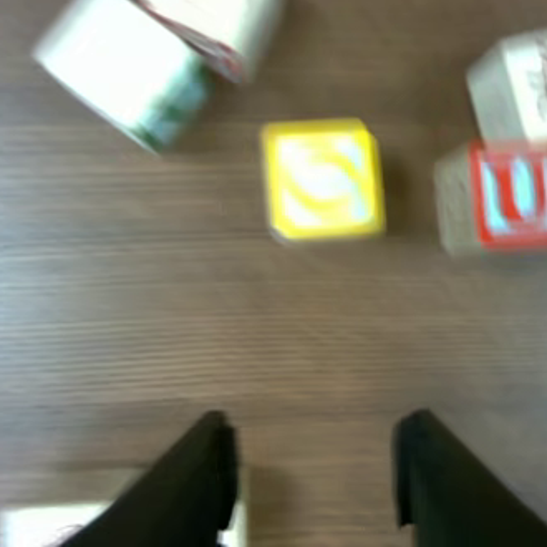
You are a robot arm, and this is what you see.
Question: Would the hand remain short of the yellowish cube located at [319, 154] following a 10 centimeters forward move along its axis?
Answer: no

